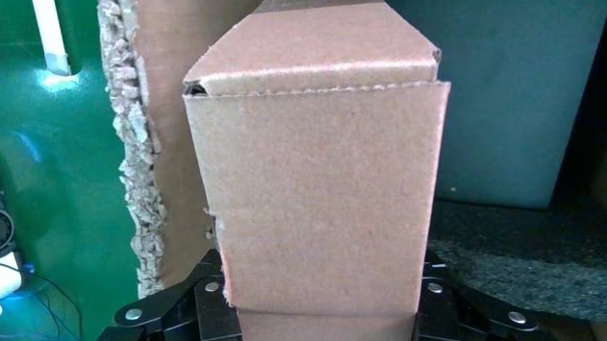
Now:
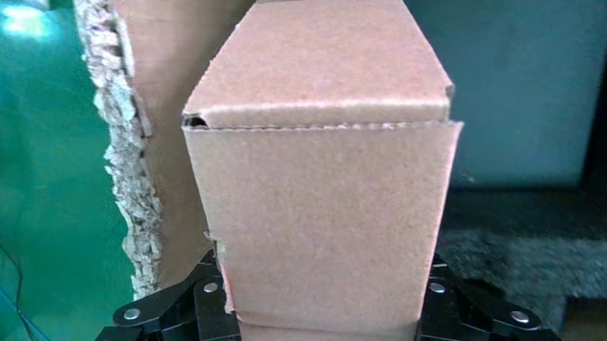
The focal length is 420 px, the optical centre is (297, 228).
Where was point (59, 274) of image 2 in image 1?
[113, 308]
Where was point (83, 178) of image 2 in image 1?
[119, 217]
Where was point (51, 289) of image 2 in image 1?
[108, 322]
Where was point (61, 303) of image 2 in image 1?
hidden
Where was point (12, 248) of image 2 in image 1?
[69, 289]
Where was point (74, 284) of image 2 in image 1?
hidden
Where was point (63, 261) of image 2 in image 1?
[115, 296]
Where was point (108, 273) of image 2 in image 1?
hidden
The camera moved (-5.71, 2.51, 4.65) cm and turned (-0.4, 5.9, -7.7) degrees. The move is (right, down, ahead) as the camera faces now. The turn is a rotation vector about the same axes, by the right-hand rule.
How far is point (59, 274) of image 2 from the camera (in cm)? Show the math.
In image 1: (113, 308)
Lens distortion: small
Corrected for the turn = (113, 308) rotated by (0.4, -5.9, 7.7) degrees = (50, 280)
Disparity in x = 50 - 59 = -9 px, too small to triangulate
Depth ≈ 147.5 cm
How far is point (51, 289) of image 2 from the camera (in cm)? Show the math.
In image 1: (108, 322)
Lens distortion: small
Corrected for the turn = (108, 322) rotated by (0.4, -5.9, 7.7) degrees = (42, 294)
Disparity in x = 42 - 51 = -9 px, too small to triangulate
Depth ≈ 152.6 cm
